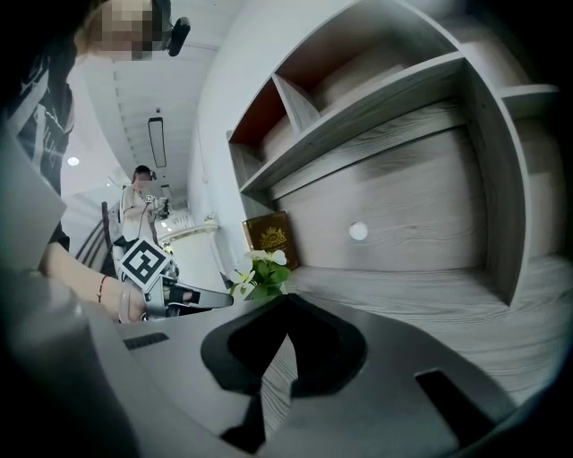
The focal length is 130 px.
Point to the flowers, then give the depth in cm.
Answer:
(260, 275), 25.5 cm

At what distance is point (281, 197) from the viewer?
1.638 feet

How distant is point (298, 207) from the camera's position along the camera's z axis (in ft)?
1.490

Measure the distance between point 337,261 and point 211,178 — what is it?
1.296m

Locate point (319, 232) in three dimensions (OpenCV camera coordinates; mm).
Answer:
(98, 11, 418)

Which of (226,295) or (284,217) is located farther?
(284,217)

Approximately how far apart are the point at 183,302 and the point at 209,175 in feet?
4.418

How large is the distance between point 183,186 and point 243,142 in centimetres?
415.5

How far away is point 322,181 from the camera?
360 mm

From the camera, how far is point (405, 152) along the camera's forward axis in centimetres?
19.8

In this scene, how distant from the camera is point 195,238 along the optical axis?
2.749 ft

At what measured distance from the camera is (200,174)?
1491 mm

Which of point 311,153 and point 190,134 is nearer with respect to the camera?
point 311,153

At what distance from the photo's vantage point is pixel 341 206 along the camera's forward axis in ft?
1.123

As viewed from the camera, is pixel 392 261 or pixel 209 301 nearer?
pixel 209 301

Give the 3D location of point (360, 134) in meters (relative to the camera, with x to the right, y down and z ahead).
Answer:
(0.157, -0.205, 0.237)

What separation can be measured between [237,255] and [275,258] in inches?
36.95

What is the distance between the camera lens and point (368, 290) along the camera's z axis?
0.809 ft
